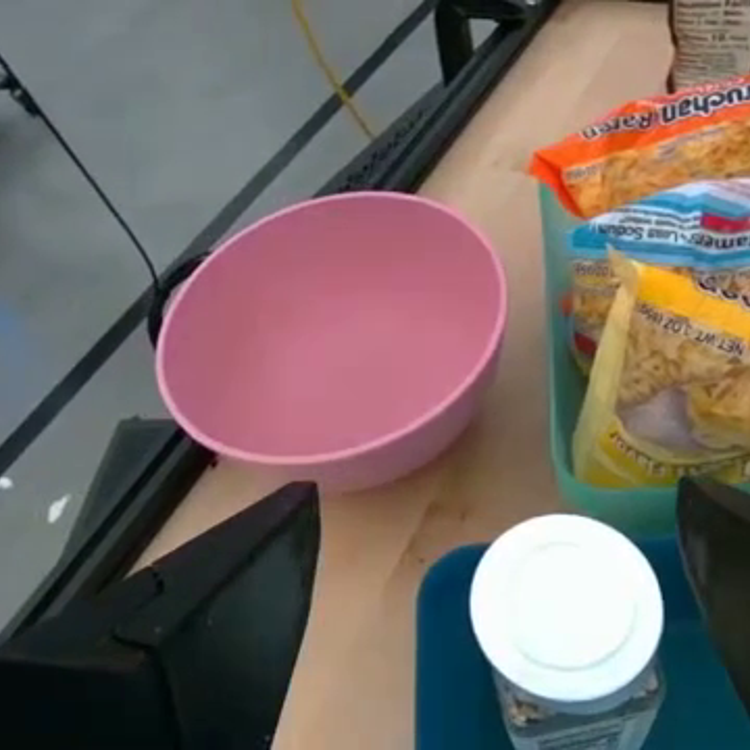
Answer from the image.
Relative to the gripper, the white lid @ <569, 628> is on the right.
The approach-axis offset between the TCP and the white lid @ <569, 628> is 2.9 cm.
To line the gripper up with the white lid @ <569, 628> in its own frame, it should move 2.2 cm right and 5.0 cm down.
